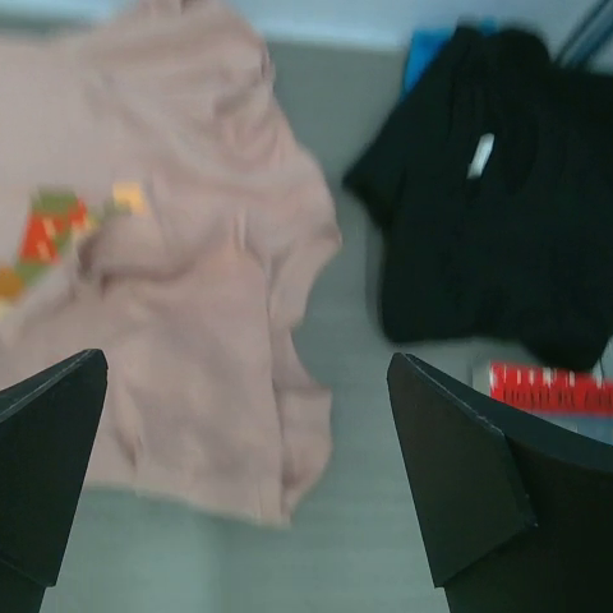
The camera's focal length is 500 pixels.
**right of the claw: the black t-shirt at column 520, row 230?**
Yes.

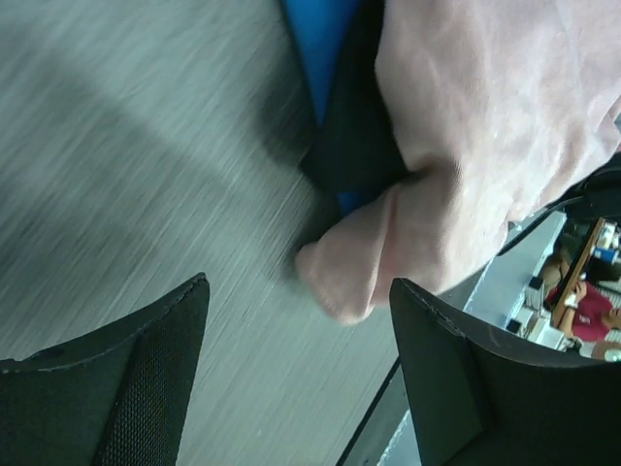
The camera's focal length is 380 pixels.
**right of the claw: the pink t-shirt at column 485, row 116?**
Yes.

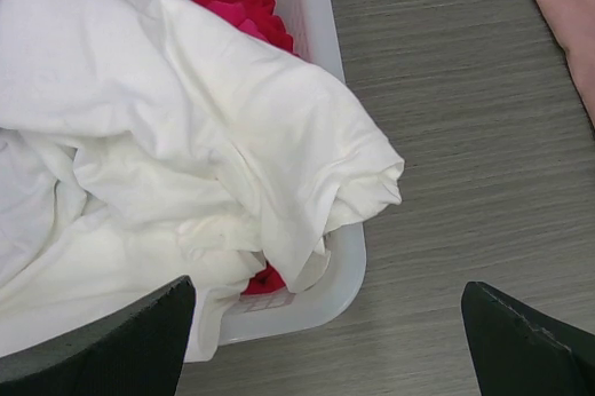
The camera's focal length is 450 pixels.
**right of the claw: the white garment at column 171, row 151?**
No.

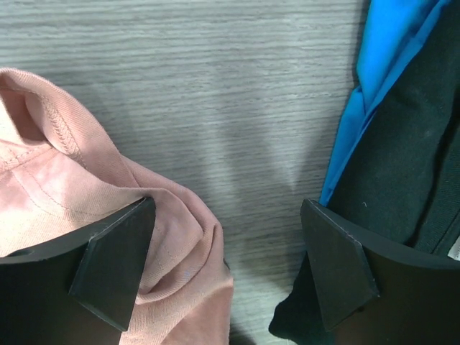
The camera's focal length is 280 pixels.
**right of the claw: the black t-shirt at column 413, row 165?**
Yes.

